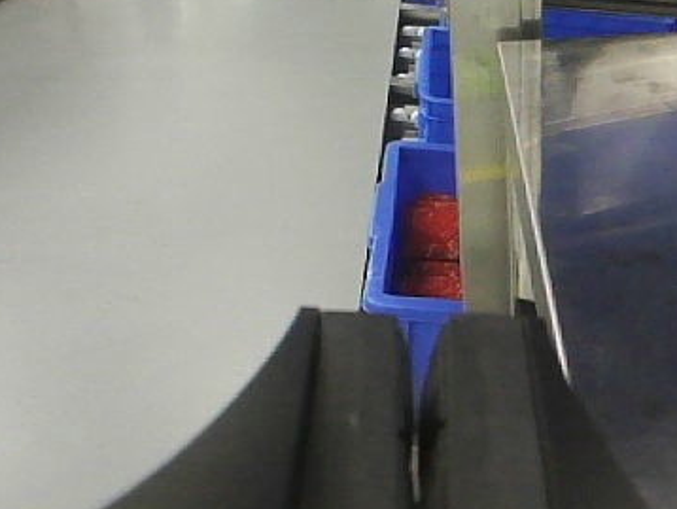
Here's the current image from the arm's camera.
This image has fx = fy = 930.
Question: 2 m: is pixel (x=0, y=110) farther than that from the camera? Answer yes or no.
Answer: yes

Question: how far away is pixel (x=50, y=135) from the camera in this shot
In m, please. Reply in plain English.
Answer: In camera coordinates, pixel (x=50, y=135) has a depth of 2.37 m.

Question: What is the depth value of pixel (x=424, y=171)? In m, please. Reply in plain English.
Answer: Along the camera's viewing axis, pixel (x=424, y=171) is 1.10 m out.

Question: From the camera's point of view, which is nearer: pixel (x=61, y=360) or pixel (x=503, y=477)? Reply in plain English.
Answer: When pixel (x=61, y=360) and pixel (x=503, y=477) are compared by distance to the camera, the closer is pixel (x=503, y=477).

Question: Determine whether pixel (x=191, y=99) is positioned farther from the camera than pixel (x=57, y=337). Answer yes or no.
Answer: yes

